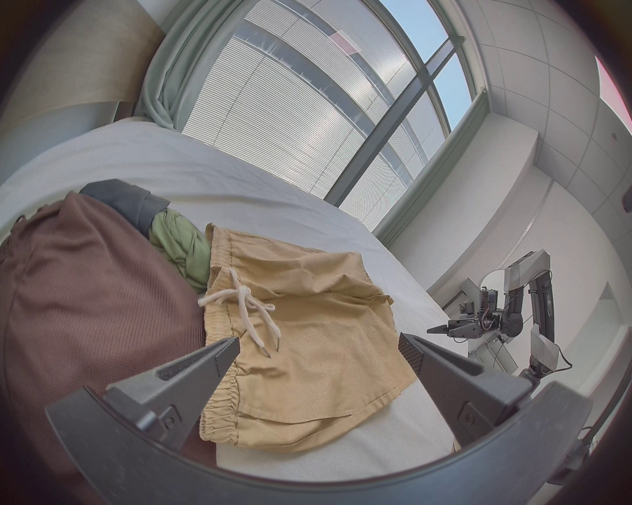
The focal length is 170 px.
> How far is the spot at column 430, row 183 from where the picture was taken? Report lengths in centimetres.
Roughly 169.6 cm.
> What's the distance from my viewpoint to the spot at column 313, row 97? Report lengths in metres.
Roughly 0.906 m.
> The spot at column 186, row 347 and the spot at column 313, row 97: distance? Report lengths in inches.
Roughly 54.8 in.
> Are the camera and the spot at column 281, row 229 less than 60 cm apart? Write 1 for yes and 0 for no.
1
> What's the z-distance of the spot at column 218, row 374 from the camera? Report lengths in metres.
Roughly 0.064 m.
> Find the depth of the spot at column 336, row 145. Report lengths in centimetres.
Roughly 124.1 cm.
